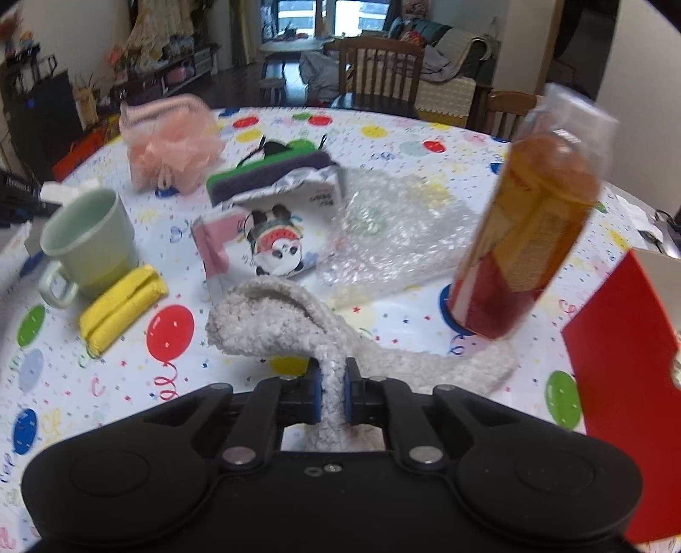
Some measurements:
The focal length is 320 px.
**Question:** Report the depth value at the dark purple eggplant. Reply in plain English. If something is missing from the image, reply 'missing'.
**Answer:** missing

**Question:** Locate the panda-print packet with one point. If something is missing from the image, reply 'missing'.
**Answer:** <272, 229>

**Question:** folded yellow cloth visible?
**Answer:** yes

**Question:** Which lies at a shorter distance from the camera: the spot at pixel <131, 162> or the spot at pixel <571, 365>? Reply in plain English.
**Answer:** It looks like the spot at pixel <571, 365> is nearer.

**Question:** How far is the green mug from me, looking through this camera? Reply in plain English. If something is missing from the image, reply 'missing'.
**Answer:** That's 0.190 meters.

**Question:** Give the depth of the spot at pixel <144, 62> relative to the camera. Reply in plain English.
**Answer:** Estimated at 2.247 meters.

